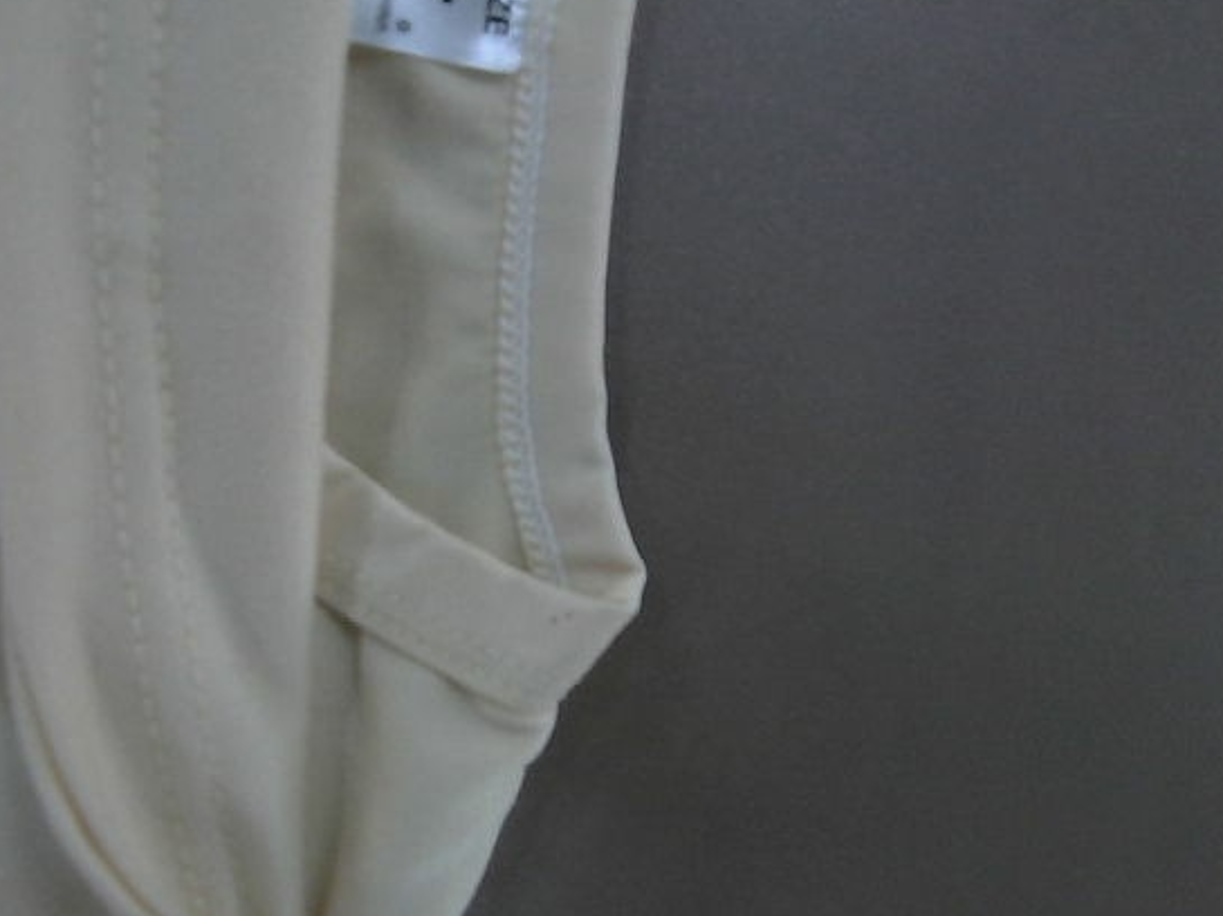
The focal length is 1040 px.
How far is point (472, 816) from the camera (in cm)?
15.7
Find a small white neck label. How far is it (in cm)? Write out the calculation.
Pixel: (461, 16)
Edges: (353, 14), (524, 20)
Apparent size = √((524 - 353)² + (20 - 14)²) = 171 px
Actual size ≈ 2.5 cm
Depth = focal length · actual size / apparent size = 1040 · 2.5 / 171 = 15.2 cm
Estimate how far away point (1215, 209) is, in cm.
19.0
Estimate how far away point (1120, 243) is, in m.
0.187
